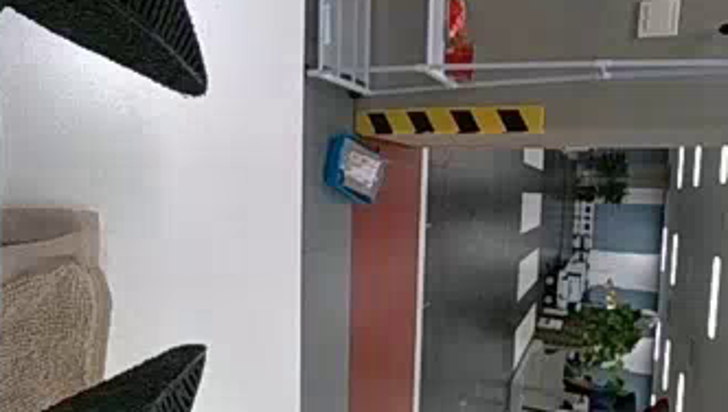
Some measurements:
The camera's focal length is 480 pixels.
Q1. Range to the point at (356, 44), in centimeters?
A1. Relative to the camera, the point at (356, 44) sits at a depth of 192.7 cm.

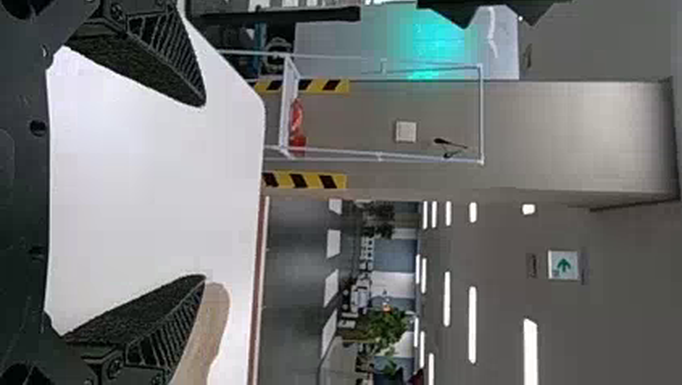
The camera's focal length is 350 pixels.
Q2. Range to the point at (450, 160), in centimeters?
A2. Relative to the camera, the point at (450, 160) sits at a depth of 191.1 cm.

